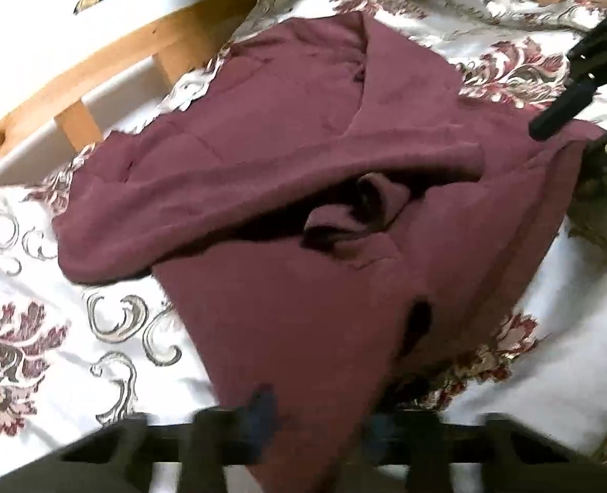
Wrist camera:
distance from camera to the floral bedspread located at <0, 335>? 0.250 meters
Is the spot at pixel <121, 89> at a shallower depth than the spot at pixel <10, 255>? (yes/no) no
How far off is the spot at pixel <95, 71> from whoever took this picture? 0.470 meters
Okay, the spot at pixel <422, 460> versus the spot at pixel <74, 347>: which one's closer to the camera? the spot at pixel <422, 460>
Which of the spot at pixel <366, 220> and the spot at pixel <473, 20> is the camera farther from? the spot at pixel <473, 20>
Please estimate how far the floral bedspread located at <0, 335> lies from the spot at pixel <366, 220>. 0.309 meters
